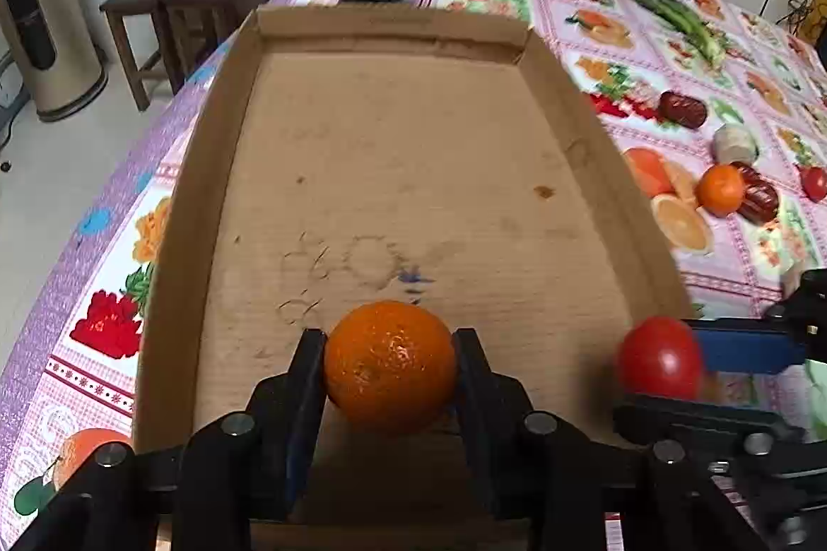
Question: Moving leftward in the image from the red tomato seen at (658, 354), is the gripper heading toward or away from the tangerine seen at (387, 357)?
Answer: Toward

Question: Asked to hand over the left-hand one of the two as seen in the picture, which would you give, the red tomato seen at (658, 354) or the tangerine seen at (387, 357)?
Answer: The tangerine

